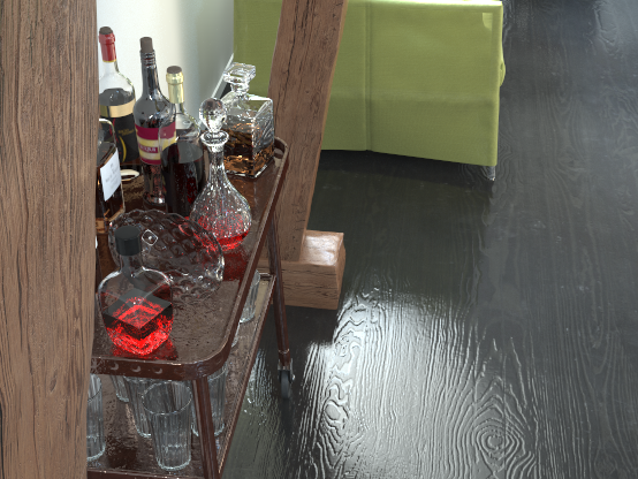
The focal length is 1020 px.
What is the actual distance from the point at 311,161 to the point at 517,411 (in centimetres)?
82

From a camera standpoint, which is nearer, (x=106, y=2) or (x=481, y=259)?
(x=106, y=2)

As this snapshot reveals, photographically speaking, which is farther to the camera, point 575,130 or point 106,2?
point 575,130

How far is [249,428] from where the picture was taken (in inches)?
98.0

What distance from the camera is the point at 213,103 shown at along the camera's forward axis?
1.72 meters

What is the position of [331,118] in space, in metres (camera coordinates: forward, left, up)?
(3.48, -0.04, 0.41)

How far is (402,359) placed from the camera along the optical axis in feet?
8.87

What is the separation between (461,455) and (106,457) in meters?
0.92

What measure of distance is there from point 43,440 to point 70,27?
164 mm

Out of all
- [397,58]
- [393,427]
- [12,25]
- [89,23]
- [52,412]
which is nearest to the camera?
[12,25]

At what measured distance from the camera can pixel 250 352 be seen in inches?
82.4

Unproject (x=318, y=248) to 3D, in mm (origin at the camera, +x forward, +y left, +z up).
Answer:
(2885, 1, -25)

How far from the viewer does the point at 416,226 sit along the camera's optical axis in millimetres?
3253

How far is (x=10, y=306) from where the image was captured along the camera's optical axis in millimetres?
339

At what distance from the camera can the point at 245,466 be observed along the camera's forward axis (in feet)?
7.81

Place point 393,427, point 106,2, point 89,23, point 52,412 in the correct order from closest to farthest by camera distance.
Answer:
point 89,23 → point 52,412 → point 393,427 → point 106,2

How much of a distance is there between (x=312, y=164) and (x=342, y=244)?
358 millimetres

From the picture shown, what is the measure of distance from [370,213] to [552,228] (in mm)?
582

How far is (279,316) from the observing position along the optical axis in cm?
240

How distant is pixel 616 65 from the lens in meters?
4.28

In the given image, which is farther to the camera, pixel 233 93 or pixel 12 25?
pixel 233 93

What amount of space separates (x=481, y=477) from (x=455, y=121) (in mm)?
1432

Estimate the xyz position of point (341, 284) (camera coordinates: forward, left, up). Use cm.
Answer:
(296, -7, -13)
